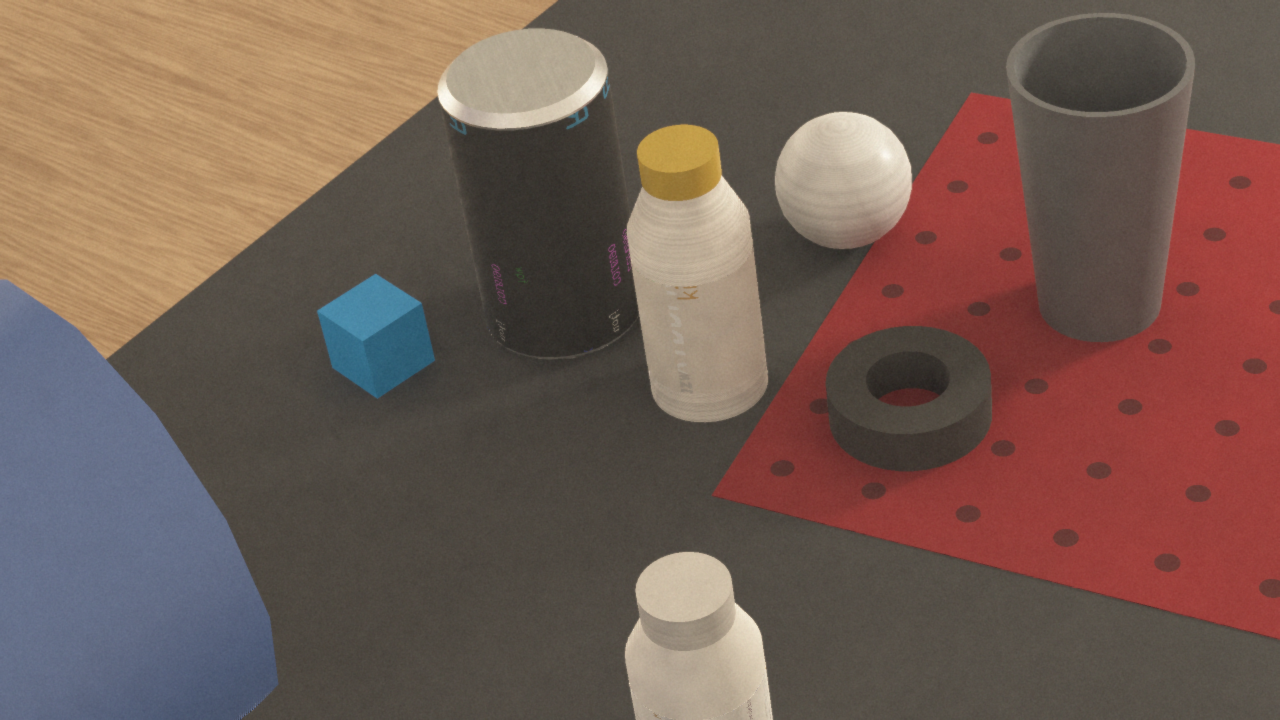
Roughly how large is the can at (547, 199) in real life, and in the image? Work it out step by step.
Actual size ≈ 13.3 cm
Opposite edges: (512, 31), (580, 355)
Apparent size = √((580 − 512)² + (355 − 31)²) = 331 px
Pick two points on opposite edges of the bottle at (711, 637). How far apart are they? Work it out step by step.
Actual size ≈ 4.2 cm
Opposite edges: (626, 648), (759, 631)
Apparent size = √((759 − 626)² + (648 − 631)²) = 134 px
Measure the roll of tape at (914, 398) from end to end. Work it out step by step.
Actual size ≈ 6.2 cm
Opposite edges: (827, 398), (991, 398)
Apparent size = 991 − 827 = 164 px
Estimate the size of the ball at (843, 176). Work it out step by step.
Actual size ≈ 5.6 cm
Opposite edges: (843, 112), (843, 248)
Apparent size = 248 − 112 = 136 px
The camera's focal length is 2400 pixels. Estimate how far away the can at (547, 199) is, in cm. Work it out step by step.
Depth = focal length × actual size / apparent size = 2400 × 13.3 / 331 = 96.4 cm
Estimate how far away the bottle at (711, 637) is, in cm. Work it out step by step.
Depth = focal length × actual size / apparent size = 2400 × 4.2 / 134 = 75.2 cm
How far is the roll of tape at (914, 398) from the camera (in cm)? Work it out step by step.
Depth = focal length × actual size / apparent size = 2400 × 6.2 / 164 = 90.7 cm
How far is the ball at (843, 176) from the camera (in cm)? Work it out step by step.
Depth = focal length × actual size / apparent size = 2400 × 5.6 / 136 = 98.8 cm
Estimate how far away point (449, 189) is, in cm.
107.8
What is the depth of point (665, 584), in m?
0.743
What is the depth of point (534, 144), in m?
0.903
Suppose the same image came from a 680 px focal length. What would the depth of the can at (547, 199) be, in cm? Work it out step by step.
Depth = focal length × actual size / apparent size = 680 × 13.3 / 331 = 27.3 cm
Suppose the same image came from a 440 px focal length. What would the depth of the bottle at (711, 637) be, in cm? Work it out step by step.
Depth = focal length × actual size / apparent size = 440 × 4.2 / 134 = 13.8 cm
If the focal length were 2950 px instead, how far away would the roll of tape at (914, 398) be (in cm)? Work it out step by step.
Depth = focal length × actual size / apparent size = 2950 × 6.2 / 164 = 111.5 cm
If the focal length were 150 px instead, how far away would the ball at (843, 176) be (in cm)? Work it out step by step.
Depth = focal length × actual size / apparent size = 150 × 5.6 / 136 = 6.2 cm
